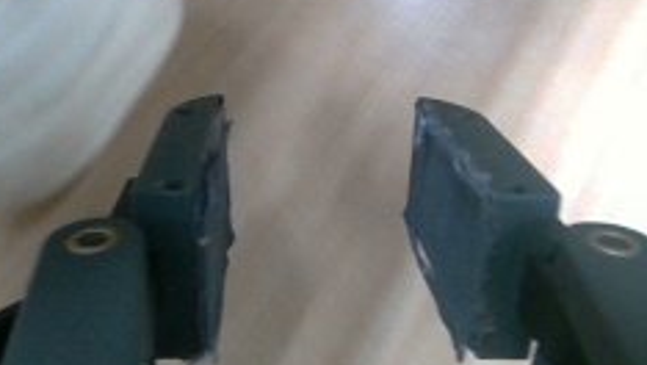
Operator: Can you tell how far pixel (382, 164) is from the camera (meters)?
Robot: 0.151
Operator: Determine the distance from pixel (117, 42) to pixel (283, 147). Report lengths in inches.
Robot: 2.0
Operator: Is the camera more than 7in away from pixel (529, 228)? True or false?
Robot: false
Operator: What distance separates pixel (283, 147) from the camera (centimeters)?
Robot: 15.4
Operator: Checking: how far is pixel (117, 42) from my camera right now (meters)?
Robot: 0.117
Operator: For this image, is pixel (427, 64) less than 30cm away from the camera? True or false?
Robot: true
